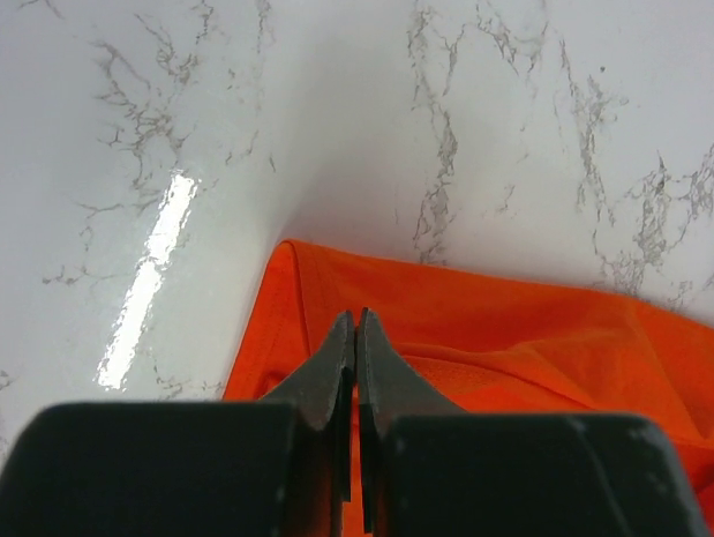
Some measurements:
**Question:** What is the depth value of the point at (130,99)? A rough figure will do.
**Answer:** approx. 21 cm

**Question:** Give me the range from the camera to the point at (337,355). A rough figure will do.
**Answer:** approx. 10 cm

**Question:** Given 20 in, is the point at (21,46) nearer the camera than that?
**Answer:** yes

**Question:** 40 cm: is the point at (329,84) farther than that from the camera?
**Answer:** no

